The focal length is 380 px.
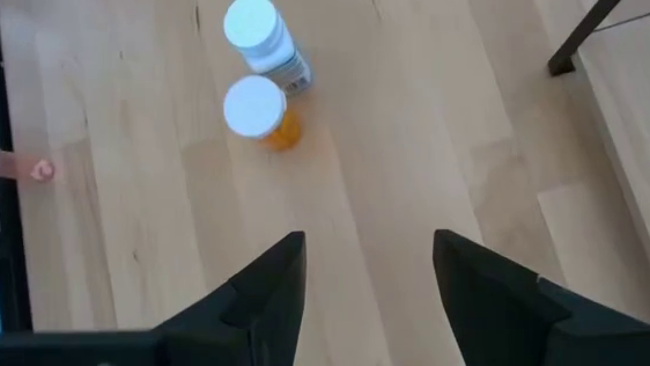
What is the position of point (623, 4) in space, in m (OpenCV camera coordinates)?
(0.231, -0.138, 0.279)

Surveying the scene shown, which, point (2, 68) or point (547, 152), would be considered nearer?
point (547, 152)

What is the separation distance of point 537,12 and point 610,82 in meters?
0.095

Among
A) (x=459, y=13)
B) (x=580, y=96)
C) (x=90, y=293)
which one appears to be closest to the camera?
(x=580, y=96)

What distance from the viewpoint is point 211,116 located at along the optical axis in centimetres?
35.0

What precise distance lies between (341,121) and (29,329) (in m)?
0.361

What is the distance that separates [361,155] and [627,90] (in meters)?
0.186

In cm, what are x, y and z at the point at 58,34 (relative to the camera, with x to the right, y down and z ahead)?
(-28.3, -15.8, 40.6)

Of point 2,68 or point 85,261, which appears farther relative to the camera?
point 2,68

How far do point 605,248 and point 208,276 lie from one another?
12.35 inches

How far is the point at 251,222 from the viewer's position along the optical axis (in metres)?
0.328

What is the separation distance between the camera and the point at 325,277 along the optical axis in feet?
1.007

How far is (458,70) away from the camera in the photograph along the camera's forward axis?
0.303m

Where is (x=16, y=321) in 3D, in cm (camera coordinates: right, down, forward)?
(-29.7, 13.4, 37.0)

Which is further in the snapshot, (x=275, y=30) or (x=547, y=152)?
(x=547, y=152)

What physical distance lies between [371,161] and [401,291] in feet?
0.348

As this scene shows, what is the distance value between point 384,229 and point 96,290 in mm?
275

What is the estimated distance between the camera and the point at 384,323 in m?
0.291

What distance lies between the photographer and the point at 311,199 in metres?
0.318

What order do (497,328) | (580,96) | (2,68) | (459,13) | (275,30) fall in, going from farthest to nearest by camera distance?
(2,68)
(459,13)
(580,96)
(275,30)
(497,328)

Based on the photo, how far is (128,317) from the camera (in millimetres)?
344

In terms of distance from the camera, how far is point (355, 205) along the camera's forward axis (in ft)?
1.012

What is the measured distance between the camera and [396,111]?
0.311 meters
